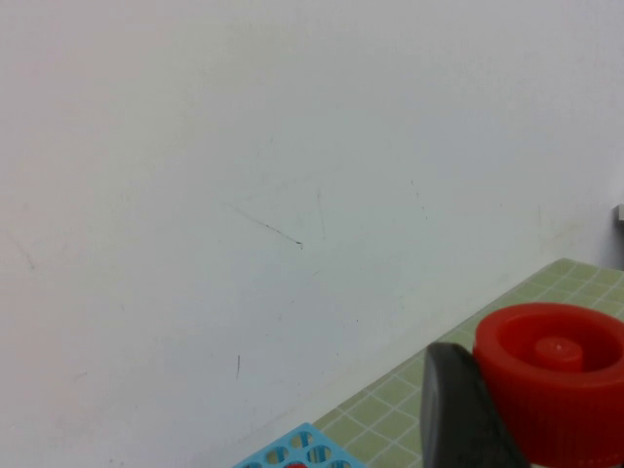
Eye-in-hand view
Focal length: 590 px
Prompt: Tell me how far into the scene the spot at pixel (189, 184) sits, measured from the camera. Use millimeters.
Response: 561 millimeters

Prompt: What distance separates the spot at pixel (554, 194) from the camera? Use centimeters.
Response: 96.4 centimeters

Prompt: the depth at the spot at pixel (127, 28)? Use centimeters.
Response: 49.3 centimeters

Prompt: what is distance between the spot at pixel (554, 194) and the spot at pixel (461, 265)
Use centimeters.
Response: 23.0 centimeters

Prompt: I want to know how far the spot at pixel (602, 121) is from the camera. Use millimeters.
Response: 996 millimeters

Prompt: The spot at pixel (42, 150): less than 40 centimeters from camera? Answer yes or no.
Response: no

